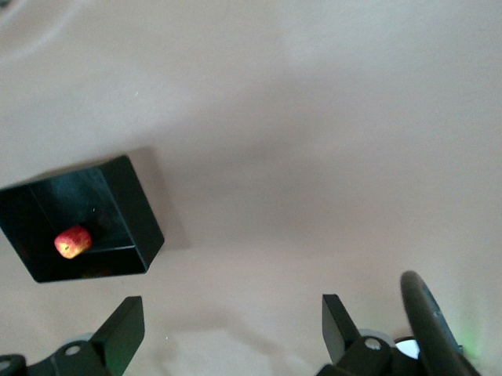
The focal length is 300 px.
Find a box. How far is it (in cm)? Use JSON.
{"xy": [100, 197], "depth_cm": 69.1}
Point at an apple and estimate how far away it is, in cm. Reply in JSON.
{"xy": [74, 240], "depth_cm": 70.3}
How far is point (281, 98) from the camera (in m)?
0.528
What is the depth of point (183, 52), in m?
0.533
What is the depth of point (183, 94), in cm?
56.5
